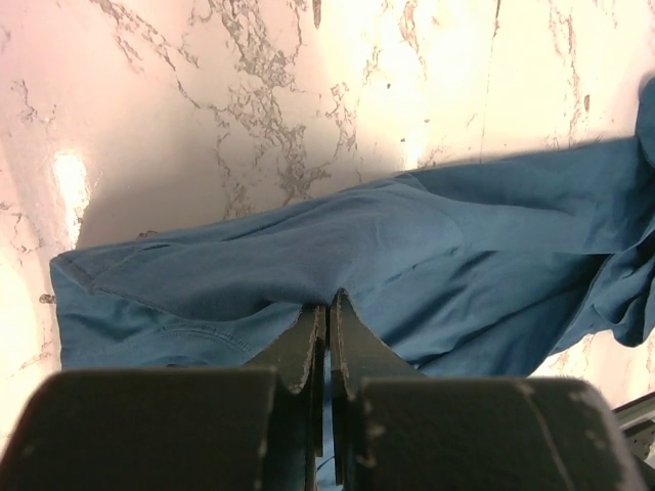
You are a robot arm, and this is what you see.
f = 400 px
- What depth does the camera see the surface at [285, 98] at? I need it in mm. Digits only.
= 237
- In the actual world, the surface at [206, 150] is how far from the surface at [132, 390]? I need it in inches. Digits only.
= 8.4
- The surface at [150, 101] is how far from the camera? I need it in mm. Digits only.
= 209
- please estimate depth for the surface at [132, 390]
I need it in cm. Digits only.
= 3.3
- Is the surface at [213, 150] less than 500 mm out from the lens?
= Yes.
